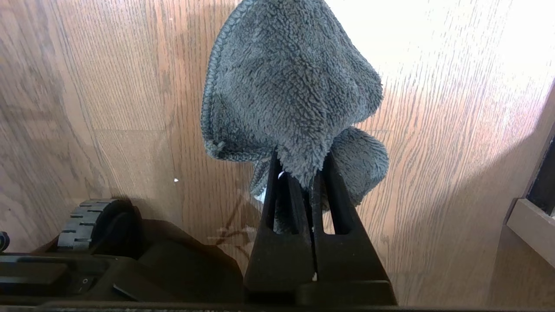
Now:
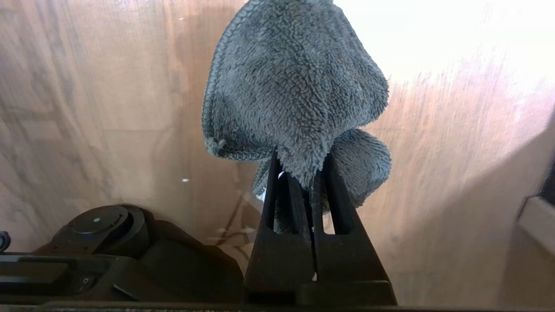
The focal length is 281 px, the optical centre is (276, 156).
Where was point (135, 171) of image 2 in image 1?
[126, 171]
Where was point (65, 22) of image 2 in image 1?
[54, 21]
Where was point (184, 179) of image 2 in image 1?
[176, 179]
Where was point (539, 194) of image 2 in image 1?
[527, 196]
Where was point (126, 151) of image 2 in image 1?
[117, 151]
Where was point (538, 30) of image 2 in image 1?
[526, 34]
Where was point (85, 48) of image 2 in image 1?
[75, 47]
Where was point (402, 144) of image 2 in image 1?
[392, 145]
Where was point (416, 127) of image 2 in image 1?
[406, 128]
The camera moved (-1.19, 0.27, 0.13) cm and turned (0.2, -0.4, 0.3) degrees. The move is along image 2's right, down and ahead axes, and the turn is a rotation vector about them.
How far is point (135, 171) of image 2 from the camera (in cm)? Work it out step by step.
Match in image 1: (126, 171)
Lens distortion: small
Corrected for the turn = (126, 171) rotated by (-0.2, 0.4, -0.3) degrees = (129, 173)
Parallax in x = 129 - 135 = -6 px, too small to triangulate
Depth by eye ≈ 50.6 cm
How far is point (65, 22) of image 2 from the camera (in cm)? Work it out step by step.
Match in image 1: (54, 21)
Lens distortion: small
Corrected for the turn = (54, 21) rotated by (-0.2, 0.4, -0.3) degrees = (57, 24)
Parallax in x = 57 - 65 = -8 px, too small to triangulate
Depth by eye ≈ 40.6 cm
